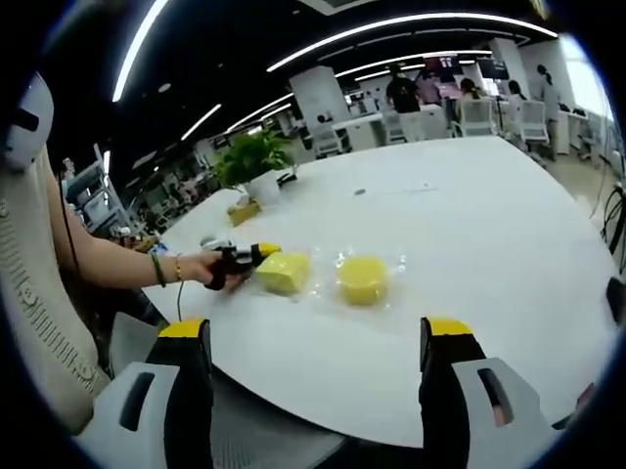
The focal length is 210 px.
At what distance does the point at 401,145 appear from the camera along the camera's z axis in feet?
3.223

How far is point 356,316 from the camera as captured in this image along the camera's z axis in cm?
28.7

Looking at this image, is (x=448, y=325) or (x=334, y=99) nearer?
(x=448, y=325)

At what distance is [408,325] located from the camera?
0.239 m

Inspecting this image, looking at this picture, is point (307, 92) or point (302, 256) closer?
point (302, 256)

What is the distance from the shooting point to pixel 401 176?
64.6cm

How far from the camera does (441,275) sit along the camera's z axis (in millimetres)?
280

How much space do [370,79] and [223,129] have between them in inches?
167.22

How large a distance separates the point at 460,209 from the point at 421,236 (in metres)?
0.135

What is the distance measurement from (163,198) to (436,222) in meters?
6.018

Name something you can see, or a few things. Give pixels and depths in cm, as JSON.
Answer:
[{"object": "round block", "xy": [361, 279], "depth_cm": 29.7}, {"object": "white round table", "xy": [470, 243], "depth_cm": 29.9}]

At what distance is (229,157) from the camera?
774 mm

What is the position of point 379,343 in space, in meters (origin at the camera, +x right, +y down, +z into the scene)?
(0.085, 0.149, 0.235)

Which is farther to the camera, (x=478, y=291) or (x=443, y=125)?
(x=443, y=125)

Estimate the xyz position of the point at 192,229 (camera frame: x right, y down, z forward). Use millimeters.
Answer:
(-749, -11, 1109)

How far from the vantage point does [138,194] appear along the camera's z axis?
3.959 meters

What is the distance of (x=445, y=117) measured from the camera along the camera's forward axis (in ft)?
7.480

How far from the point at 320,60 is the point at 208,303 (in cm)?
598.6
